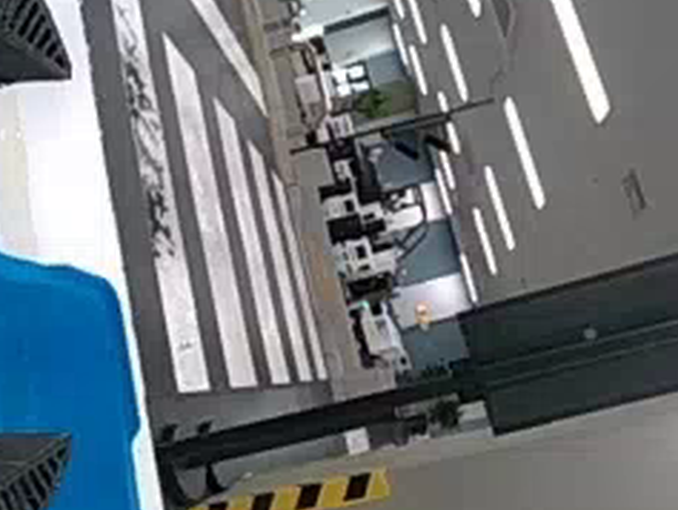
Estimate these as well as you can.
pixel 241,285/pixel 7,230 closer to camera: Pixel 7,230
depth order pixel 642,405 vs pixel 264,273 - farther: Pixel 264,273
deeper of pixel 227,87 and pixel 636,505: Pixel 227,87
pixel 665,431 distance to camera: 2.21 m
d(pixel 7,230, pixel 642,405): 2.49 m
